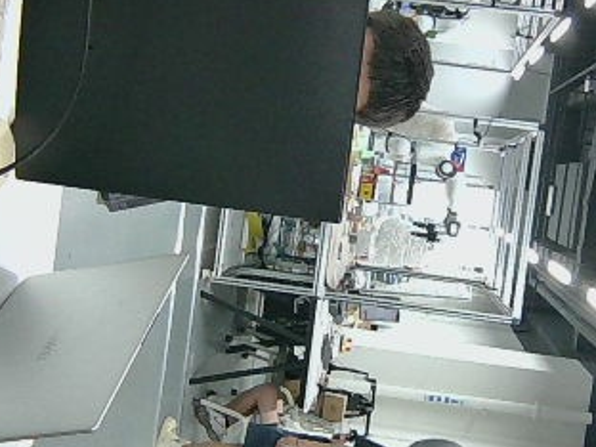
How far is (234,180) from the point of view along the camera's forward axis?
2.617 feet

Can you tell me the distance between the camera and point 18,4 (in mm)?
873

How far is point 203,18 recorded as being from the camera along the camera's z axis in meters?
0.788

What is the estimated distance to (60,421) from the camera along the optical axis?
827 millimetres

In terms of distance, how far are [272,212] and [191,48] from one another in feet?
0.526

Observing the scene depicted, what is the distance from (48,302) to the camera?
38.04 inches

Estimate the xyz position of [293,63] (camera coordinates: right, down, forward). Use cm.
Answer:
(-0.4, -13.8, 77.5)

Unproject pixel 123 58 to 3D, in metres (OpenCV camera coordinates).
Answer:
(-0.155, -0.147, 0.809)

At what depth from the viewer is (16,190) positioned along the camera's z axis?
96.4 centimetres

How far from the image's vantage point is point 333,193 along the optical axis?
780 millimetres

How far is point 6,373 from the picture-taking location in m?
0.894

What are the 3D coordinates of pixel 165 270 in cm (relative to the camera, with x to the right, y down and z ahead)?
(-14.2, 5.1, 97.2)

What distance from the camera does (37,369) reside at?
0.885 m
